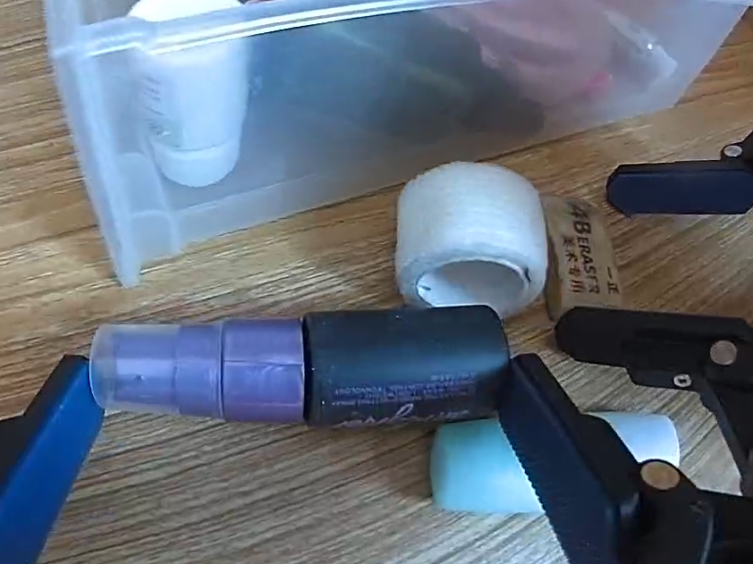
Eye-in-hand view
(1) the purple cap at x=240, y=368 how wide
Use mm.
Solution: 19 mm wide.
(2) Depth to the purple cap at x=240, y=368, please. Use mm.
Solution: Around 105 mm.
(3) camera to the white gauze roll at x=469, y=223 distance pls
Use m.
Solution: Depth: 0.119 m.
